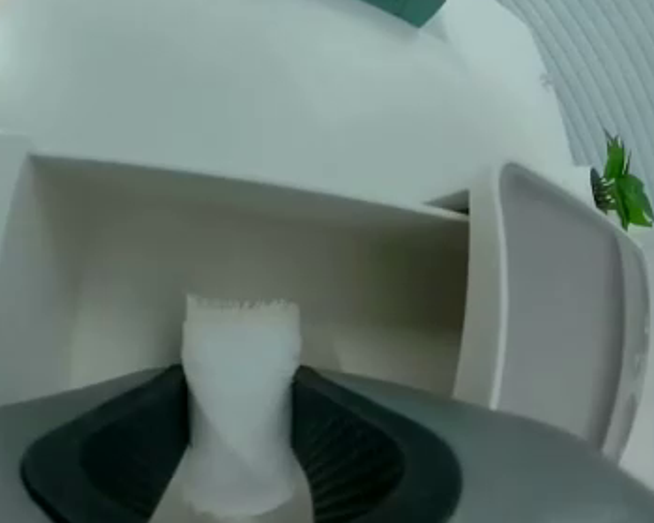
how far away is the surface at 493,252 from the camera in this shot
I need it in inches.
3.3 inches
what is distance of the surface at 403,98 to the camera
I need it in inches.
7.3 inches
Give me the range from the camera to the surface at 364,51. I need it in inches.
7.0 inches
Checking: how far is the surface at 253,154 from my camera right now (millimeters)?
131 millimeters
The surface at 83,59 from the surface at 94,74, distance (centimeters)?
1.5 centimeters
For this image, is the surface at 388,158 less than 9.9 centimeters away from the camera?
no
